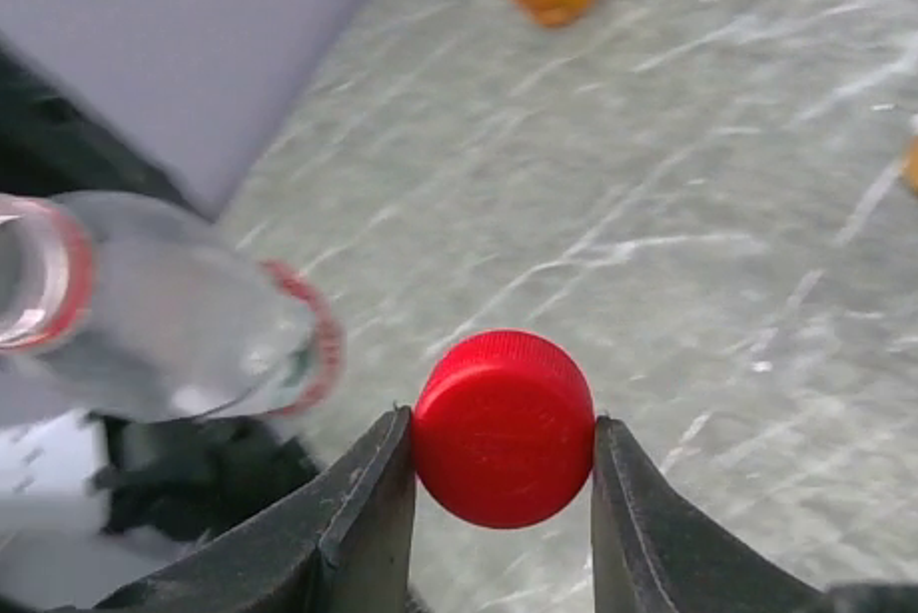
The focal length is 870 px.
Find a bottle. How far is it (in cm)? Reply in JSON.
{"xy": [84, 282], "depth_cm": 19.0}
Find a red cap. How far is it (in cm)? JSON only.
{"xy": [501, 418], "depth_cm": 13.9}
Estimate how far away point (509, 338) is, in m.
0.146
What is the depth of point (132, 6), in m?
0.685
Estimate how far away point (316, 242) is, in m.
0.723
